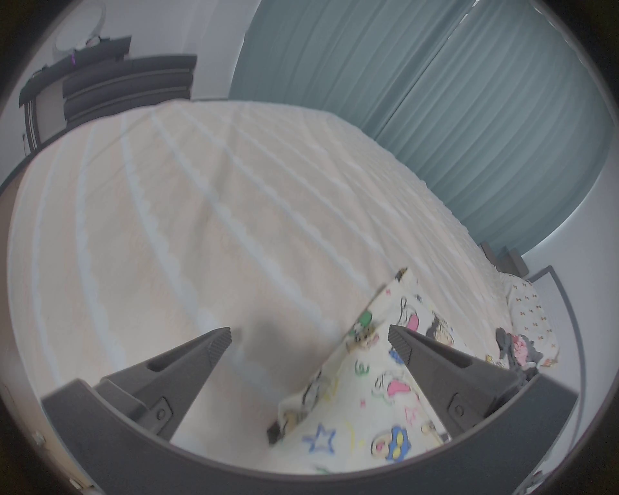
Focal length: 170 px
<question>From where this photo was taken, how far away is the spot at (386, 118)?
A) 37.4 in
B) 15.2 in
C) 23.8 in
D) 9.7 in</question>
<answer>A)</answer>
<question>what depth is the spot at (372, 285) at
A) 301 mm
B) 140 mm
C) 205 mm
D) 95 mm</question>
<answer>C)</answer>
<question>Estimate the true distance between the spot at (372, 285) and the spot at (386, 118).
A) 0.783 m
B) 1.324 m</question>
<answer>B)</answer>
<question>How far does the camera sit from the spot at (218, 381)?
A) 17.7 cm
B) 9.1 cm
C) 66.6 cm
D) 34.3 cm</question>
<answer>B)</answer>
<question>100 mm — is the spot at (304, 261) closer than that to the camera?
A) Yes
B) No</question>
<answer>B)</answer>
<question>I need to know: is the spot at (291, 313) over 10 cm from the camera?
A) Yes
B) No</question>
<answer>A)</answer>
